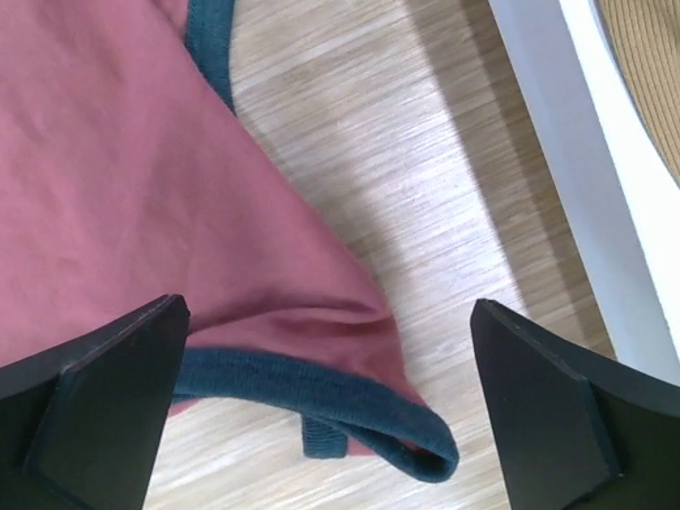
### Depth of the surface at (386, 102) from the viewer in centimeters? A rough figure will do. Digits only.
19

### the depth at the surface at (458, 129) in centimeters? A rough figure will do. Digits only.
19

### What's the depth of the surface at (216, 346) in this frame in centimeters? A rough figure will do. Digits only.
19

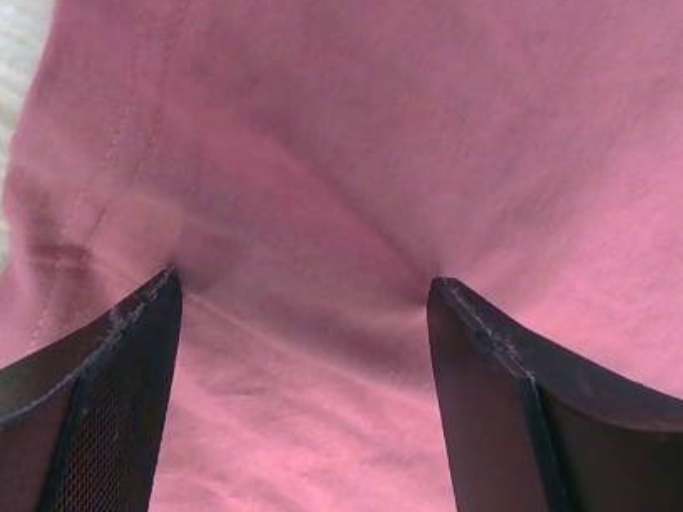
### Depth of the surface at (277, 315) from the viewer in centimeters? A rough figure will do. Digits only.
16

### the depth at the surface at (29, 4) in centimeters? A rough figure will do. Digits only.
12

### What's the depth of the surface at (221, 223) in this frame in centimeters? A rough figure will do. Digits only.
15

